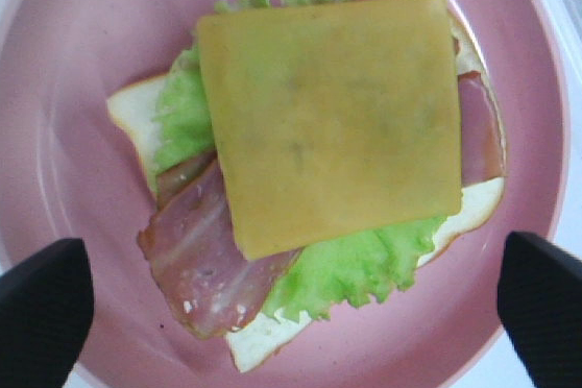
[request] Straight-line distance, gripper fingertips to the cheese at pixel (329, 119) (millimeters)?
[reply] Estimated at 67 mm.
